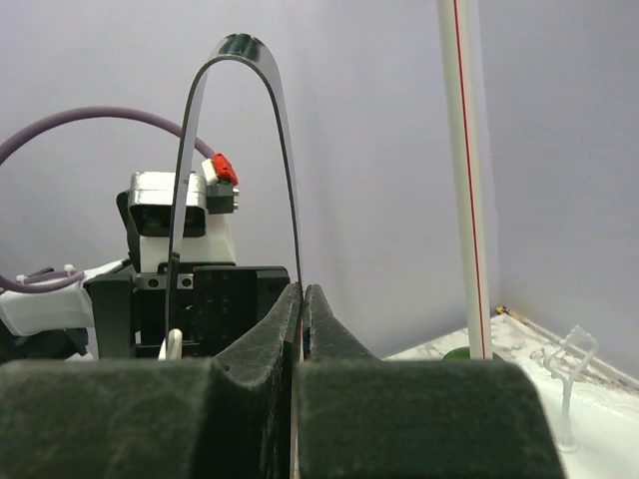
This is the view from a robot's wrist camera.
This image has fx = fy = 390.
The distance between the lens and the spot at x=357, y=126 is 771 mm.
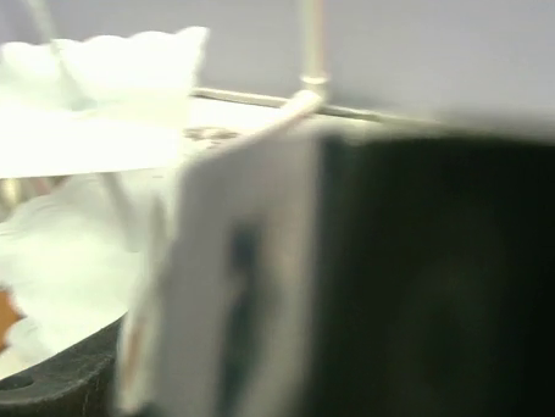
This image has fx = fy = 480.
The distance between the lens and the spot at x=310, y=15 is 588 mm.
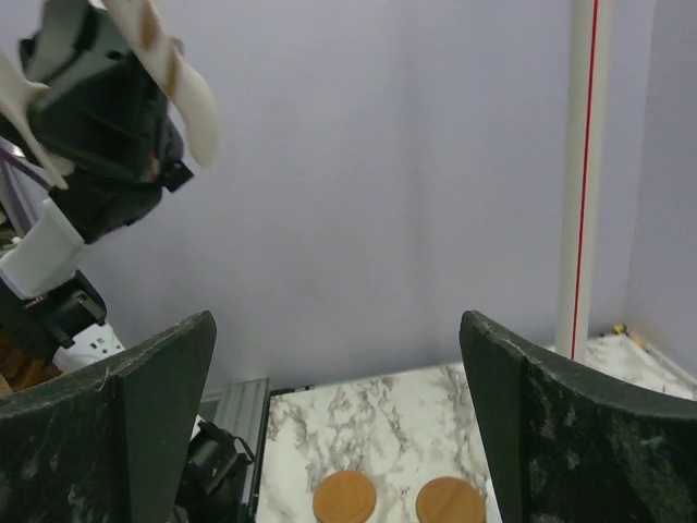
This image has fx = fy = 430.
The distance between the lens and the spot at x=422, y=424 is 709 mm.
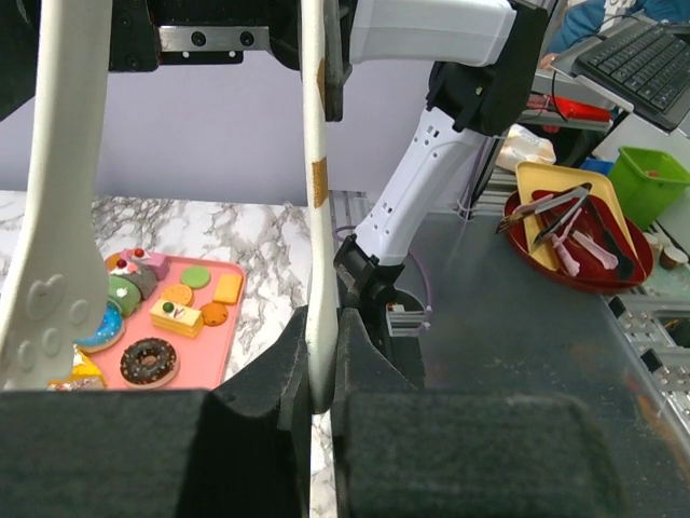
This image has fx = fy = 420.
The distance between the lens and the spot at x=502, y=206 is 917 mm.
